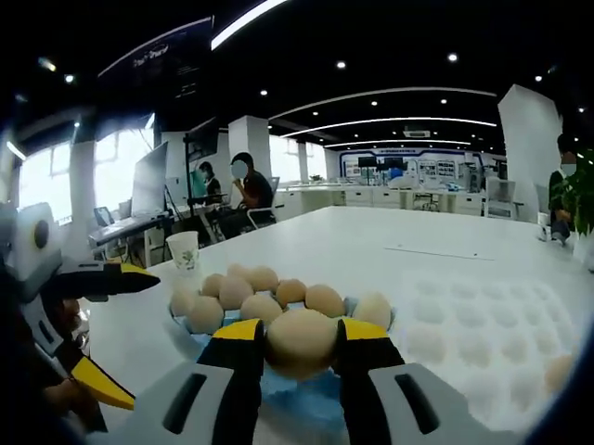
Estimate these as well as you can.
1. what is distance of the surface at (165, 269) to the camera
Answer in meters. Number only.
0.38
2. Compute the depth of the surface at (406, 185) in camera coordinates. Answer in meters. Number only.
2.47
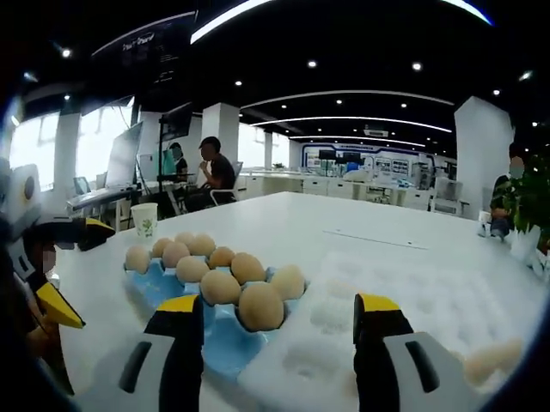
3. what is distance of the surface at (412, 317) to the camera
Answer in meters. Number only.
0.12
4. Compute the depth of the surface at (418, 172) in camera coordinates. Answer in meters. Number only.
2.39
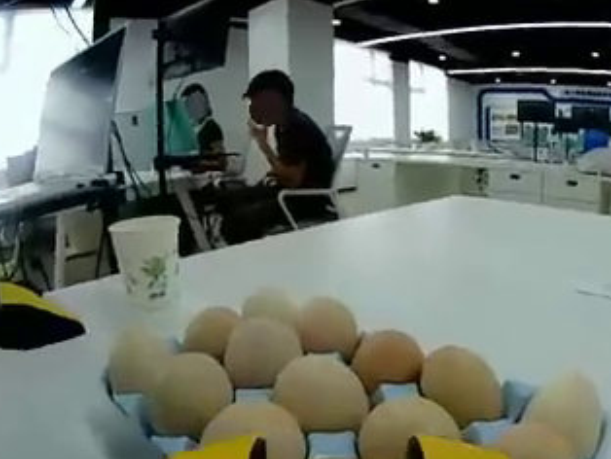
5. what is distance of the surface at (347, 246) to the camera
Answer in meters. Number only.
0.59
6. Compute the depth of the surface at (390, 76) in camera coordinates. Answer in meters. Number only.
5.57
